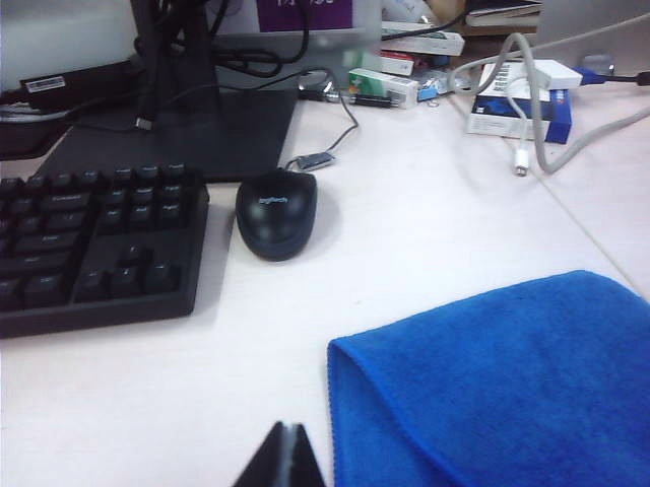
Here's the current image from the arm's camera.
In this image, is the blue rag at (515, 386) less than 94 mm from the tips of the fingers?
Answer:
Nope.
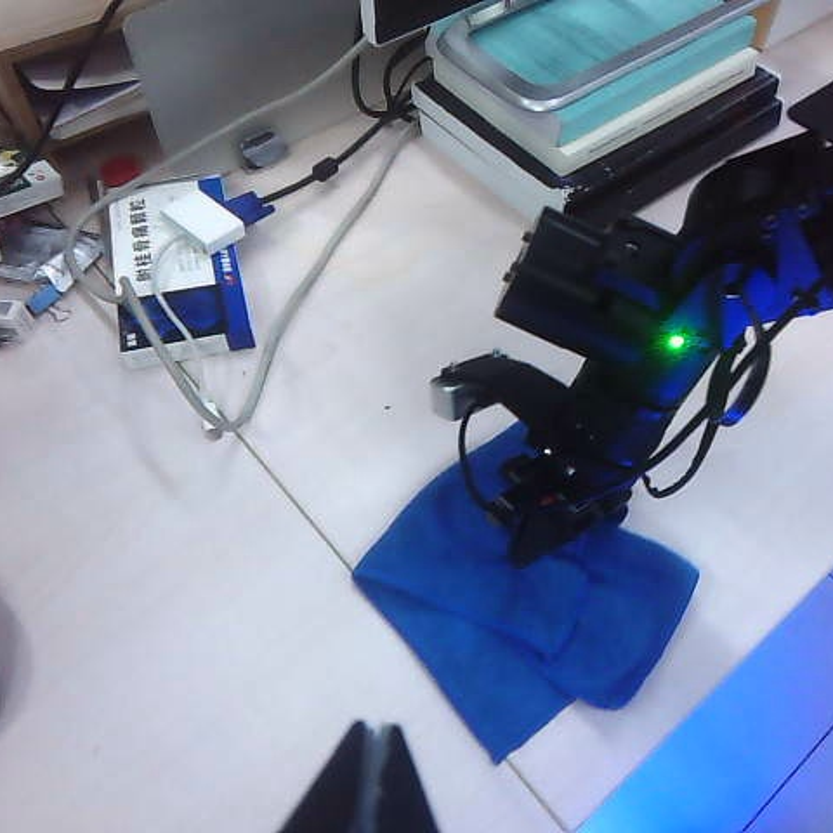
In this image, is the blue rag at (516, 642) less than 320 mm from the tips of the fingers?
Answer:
Nope.
